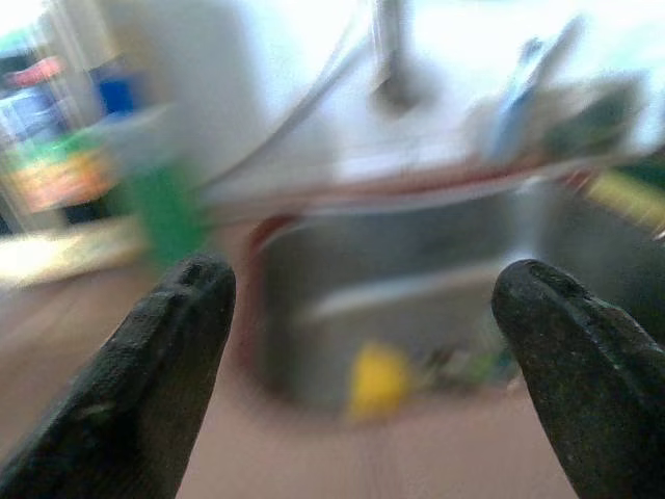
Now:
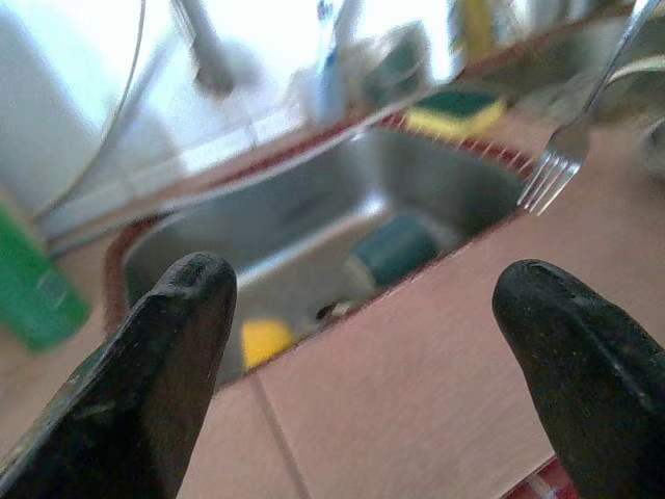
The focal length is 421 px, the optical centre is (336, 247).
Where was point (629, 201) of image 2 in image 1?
out of view
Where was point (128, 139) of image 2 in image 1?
[296, 135]
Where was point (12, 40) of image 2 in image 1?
[232, 27]
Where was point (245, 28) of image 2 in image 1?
[439, 52]
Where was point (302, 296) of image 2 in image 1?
[417, 336]
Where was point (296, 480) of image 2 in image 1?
out of view
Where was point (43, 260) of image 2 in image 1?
[201, 230]
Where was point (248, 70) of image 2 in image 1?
[428, 93]
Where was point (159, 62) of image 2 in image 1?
[347, 69]
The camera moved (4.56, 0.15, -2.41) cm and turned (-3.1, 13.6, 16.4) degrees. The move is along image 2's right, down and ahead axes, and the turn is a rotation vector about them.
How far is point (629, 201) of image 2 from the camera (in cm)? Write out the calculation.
In image 1: out of view, so can't triangulate
Depth ≈ 31.0 cm
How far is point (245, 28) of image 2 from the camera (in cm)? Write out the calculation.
In image 1: (439, 52)
Lens distortion: small
With the camera's turn undone = (439, 52) rotated by (3.1, -13.6, -16.4) degrees = (277, 19)
Shift in x = 277 − 245 = 32 px
Pixels from centre = 277 − 336 = -59 px
Depth = (focal length × move right − pixels from centre × move ahead) ÷ shift = (421 × 4.56 − (-59) × (-2.41)) ÷ 32 = (1919.76 − 142.19) ÷ 32 = 1777.57 ÷ 32 = 55.5 cm
